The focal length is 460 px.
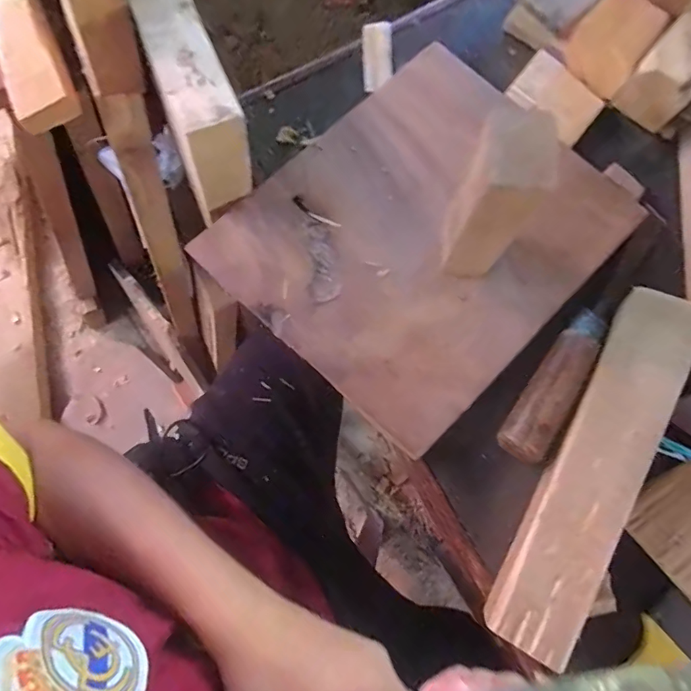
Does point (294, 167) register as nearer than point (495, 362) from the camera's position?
No

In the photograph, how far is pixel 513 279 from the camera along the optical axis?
333mm

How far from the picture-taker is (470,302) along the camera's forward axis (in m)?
0.337

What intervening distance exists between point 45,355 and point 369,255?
1.014 meters

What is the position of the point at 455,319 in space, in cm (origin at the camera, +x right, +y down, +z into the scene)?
(8.0, -1.9, 33.7)

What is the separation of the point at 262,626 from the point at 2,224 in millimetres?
1228

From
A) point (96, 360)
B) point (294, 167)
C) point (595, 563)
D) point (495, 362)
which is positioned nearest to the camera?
point (595, 563)

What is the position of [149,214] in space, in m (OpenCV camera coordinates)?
(-0.197, -0.132, 0.465)

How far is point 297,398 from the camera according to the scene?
1.733ft

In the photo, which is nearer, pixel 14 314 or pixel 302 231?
pixel 302 231

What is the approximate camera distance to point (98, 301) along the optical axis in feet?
3.337

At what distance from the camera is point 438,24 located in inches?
15.91

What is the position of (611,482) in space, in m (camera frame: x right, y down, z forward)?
(0.165, 0.085, 0.287)

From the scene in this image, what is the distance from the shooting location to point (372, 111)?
36.6 cm

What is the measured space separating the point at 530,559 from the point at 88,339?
1.096 metres

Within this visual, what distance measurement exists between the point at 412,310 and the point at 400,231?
0.062m

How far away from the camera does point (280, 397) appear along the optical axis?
53.1cm

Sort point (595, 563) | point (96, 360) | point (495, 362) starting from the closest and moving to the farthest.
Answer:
point (595, 563) → point (495, 362) → point (96, 360)

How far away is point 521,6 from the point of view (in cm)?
38.5

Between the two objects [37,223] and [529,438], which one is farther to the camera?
[37,223]

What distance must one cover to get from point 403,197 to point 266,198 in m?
0.106

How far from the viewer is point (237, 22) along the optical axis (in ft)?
3.973

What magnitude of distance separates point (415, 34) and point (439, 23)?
0.94 inches
